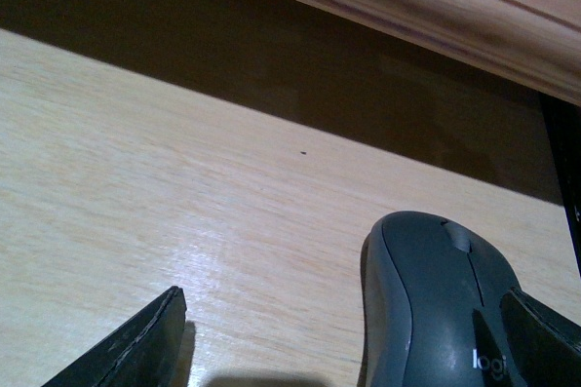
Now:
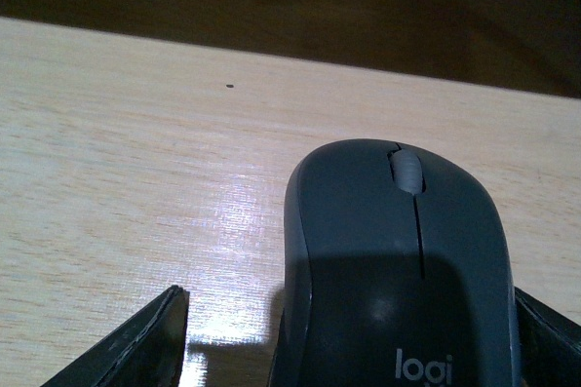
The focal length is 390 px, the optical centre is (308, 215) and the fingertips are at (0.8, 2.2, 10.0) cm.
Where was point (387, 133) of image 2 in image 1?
[415, 205]
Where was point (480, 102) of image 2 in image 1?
[478, 193]
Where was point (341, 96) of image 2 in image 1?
[381, 173]
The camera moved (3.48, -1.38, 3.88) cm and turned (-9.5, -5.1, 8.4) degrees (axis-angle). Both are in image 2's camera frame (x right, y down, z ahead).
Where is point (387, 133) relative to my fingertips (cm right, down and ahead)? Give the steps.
Match in image 1: (415, 205)
Lens distortion: small
Without the rotation = (415, 205) rotated by (9.5, 5.1, -8.4) degrees = (448, 119)
Disparity in x = 448 - 387 = 61 px
Pixels from centre = 448 - 308 = 140 px
Depth = (focal length · move right - pixels from centre · move ahead) / disparity = (390 · 3.48 - 140 · 3.88) / 61 = (1357.2 - 543.2) / 61 = 814 / 61 = 13.3 cm
Right of the camera = (x - centre x) · depth / focal length = (387 - 308) · 13.3 / 390 = 2.7 cm
Down from the camera = (y - centre y) · depth / focal length = (133 - 215) · 13.3 / 390 = -2.8 cm
From the fingertips = (right, down, depth) - fingertips = (2.7, -2.8, 13.3) - (0.8, 2.2, 10.0) = (1.9, -5.0, 3.3) cm
Is that point where the fingertips would close? no
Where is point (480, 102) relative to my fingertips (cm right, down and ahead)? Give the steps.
Match in image 1: (478, 193)
Lens distortion: small
Without the rotation = (478, 193) rotated by (9.5, 5.1, -8.4) degrees = (516, 95)
Disparity in x = 516 - 480 = 36 px
Pixels from centre = 516 - 308 = 208 px
Depth = (focal length · move right - pixels from centre · move ahead) / disparity = (390 · 3.48 - 208 · 3.88) / 36 = (1357.2 - 807.04) / 36 = 550.16 / 36 = 15.3 cm
Right of the camera = (x - centre x) · depth / focal length = (480 - 308) · 15.3 / 390 = 6.7 cm
Down from the camera = (y - centre y) · depth / focal length = (102 - 215) · 15.3 / 390 = -4.4 cm
From the fingertips = (right, down, depth) - fingertips = (6.7, -4.4, 15.3) - (0.8, 2.2, 10.0) = (5.9, -6.6, 5.3) cm
Is that point where the fingertips would close? no
